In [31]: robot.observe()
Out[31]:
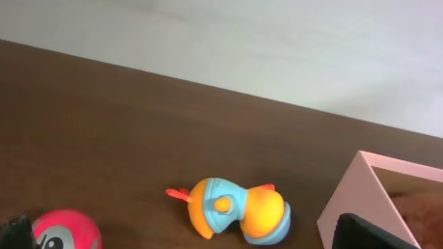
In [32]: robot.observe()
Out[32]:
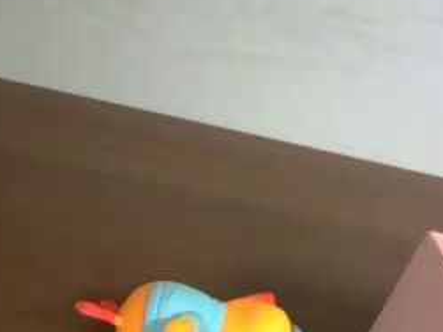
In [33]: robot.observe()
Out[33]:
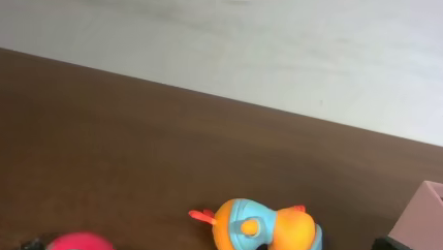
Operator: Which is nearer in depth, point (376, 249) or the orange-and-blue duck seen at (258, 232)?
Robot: Point (376, 249).
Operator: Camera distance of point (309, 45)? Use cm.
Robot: Approx. 57.1 centimetres.
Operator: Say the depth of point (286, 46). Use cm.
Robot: Approx. 57.6 centimetres.
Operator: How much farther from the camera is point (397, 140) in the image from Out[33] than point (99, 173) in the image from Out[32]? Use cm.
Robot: 12.8 centimetres.
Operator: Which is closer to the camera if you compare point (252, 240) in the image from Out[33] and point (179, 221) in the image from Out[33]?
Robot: Point (252, 240) in the image from Out[33].
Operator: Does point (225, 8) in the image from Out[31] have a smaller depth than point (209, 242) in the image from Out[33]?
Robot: No.
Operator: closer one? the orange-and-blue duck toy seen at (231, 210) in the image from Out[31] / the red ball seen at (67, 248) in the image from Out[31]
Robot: The red ball.
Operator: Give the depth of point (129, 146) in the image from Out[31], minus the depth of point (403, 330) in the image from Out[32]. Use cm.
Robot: 7.5 centimetres.
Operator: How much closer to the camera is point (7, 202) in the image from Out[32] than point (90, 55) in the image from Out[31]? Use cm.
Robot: 19.0 centimetres.
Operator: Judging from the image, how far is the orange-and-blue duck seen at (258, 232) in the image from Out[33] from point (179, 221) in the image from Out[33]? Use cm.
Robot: Approx. 9.1 centimetres.
